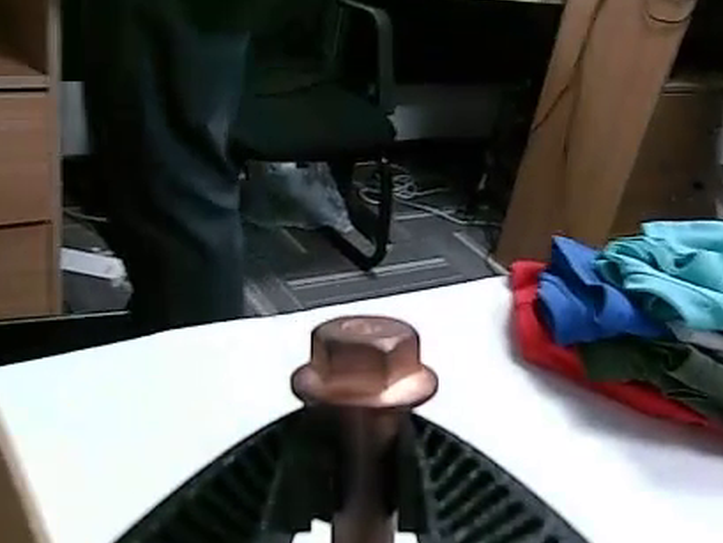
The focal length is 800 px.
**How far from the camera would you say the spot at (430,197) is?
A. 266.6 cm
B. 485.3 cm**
A

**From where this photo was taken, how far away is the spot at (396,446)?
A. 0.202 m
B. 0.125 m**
B

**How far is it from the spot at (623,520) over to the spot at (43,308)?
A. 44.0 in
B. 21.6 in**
A

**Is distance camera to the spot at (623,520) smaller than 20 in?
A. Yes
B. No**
A

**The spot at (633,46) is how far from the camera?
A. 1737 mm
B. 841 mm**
A

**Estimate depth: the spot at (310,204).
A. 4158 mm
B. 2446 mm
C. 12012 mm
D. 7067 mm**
B

